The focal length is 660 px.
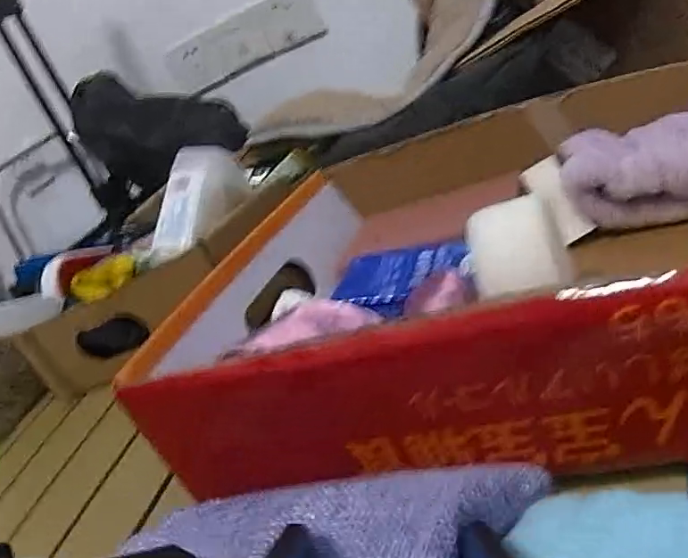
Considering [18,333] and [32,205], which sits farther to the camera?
[32,205]

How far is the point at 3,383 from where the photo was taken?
51.8cm

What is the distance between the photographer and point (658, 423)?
16.3 cm

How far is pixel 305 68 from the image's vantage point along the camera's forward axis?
96.4 cm

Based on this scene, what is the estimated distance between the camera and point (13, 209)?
4.021 feet

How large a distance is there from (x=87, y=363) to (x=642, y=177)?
1.305ft

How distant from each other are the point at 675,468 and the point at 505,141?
0.239 metres

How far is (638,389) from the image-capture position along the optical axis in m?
0.159

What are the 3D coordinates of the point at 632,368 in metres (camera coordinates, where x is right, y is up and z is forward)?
(0.073, -0.021, 0.156)

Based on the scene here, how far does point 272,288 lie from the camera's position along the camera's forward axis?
33.5 centimetres

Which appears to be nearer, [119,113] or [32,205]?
[119,113]

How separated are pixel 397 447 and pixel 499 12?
17.59 inches

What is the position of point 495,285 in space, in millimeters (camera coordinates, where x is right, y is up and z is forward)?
(53, -2, 228)

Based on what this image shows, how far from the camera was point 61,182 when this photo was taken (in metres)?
1.163

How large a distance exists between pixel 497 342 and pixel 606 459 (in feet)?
0.166

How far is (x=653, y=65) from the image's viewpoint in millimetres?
469

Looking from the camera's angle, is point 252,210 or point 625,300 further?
point 252,210

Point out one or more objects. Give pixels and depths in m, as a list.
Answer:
- light blue plush (637, 545): 0.121 m
- red box (655, 402): 0.159 m
